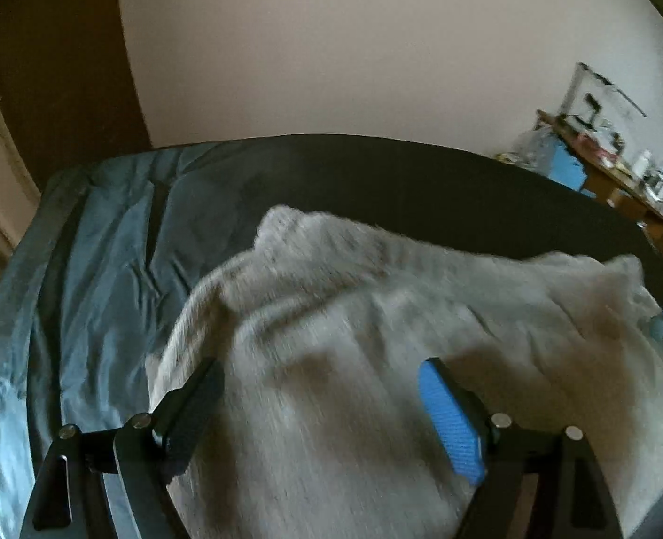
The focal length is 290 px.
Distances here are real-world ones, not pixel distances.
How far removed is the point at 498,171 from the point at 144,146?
1.492 meters

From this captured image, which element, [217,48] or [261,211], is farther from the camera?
[217,48]

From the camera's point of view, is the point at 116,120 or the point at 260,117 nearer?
the point at 116,120

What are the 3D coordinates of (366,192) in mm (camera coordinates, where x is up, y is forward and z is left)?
(70, 253, -32)

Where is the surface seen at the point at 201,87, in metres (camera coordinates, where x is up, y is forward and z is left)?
(0.876, 1.061, 0.617)

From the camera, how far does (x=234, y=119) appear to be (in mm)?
1248

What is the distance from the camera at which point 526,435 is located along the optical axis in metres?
0.058

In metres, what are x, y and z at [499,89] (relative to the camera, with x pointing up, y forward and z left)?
(0.949, 1.088, -0.887)

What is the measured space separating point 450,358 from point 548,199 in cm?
31.1

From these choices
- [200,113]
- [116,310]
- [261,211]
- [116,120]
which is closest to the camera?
[116,310]

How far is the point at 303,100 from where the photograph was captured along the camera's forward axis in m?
1.198

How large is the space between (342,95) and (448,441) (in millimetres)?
1422

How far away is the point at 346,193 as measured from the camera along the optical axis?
249mm

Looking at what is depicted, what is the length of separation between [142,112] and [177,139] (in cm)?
28.8

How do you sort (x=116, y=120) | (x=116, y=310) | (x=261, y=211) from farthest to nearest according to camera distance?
(x=116, y=120), (x=261, y=211), (x=116, y=310)

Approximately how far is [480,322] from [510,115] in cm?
165.8

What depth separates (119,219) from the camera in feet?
0.706

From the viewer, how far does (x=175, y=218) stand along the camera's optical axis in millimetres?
219

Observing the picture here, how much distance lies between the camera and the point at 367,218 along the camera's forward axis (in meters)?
0.236

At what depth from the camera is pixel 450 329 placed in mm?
154

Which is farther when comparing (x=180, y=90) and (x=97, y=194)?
(x=180, y=90)

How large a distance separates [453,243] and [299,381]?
175mm

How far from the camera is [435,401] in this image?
95mm
